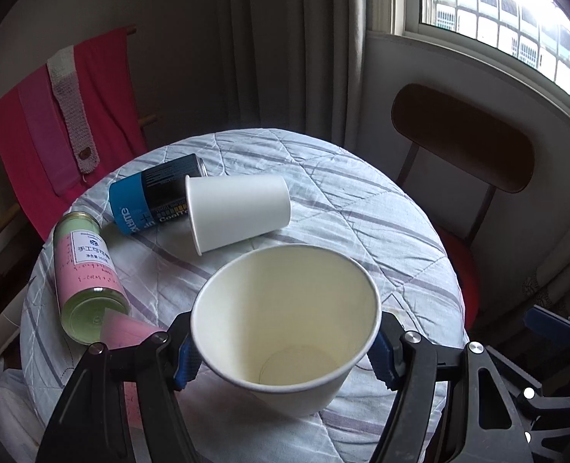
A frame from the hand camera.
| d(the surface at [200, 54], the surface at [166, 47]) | 0.218 meters |
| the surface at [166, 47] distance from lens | 0.848 meters |
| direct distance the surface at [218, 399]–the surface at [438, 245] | 0.252 meters |
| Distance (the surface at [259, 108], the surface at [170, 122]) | 0.542 meters |
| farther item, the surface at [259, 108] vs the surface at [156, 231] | the surface at [259, 108] |
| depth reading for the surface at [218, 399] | 0.125 meters |
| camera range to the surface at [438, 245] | 0.217 meters |
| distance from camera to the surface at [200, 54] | 1.004 meters |
